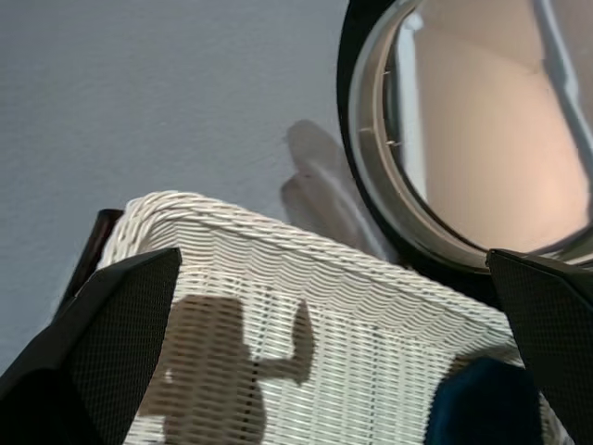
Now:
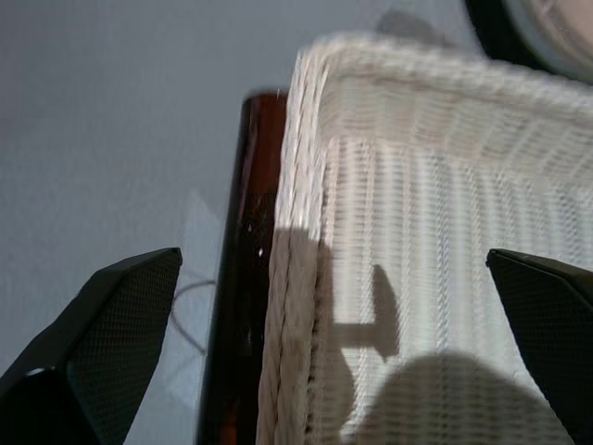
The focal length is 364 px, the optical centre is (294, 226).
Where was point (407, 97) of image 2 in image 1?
[234, 238]
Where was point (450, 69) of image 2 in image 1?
[267, 224]
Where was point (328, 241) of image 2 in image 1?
hidden
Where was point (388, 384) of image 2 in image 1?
out of view
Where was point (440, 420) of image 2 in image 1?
out of view
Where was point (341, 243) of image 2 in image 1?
hidden
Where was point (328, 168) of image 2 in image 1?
hidden
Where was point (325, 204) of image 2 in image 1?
hidden
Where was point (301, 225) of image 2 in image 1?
hidden
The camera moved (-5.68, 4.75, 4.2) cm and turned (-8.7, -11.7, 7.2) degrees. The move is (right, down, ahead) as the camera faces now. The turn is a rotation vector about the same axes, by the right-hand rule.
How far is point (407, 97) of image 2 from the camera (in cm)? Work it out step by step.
Same point in image 1: (234, 238)
Lens distortion: small
Corrected for the turn = (234, 238) rotated by (8.7, 11.7, -7.2) degrees = (307, 185)
Shift in x = 307 - 407 = -100 px
Pixels from centre = 307 - 294 = 13 px
Depth = (focal length * move right - pixels from centre * move ahead) / shift = (364 * (-5.68) - 13 * 4.2) / (-100) = (-2067.52 - 54.6) / (-100) = -2122.12 / (-100) = 21.2 cm
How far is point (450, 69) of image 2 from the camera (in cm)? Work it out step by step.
Same point in image 1: (267, 224)
Lens distortion: small
Corrected for the turn = (267, 224) rotated by (8.7, 11.7, -7.2) degrees = (338, 167)
Shift in x = 338 - 450 = -112 px
Pixels from centre = 338 - 294 = 44 px
Depth = (focal length * move right - pixels from centre * move ahead) / shift = (364 * (-5.68) - 44 * 4.2) / (-112) = (-2067.52 - 184.8) / (-112) = -2252.32 / (-112) = 20.1 cm
